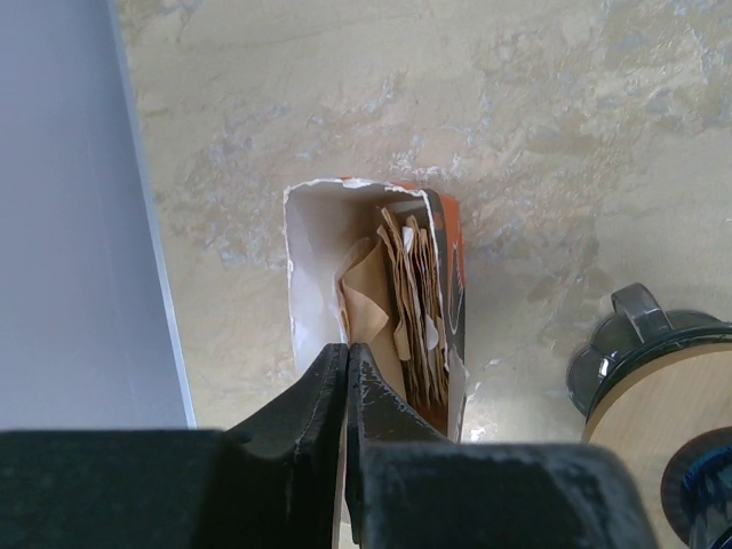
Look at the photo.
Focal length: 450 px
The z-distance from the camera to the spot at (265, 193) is 32 centimetres.
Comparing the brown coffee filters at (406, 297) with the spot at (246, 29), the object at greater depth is the spot at (246, 29).
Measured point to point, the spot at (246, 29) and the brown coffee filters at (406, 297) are 24 centimetres apart.
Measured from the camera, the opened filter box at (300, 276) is 18 centimetres away.
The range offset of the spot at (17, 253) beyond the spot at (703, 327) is 10 centimetres.
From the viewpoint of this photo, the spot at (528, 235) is 27 centimetres away.
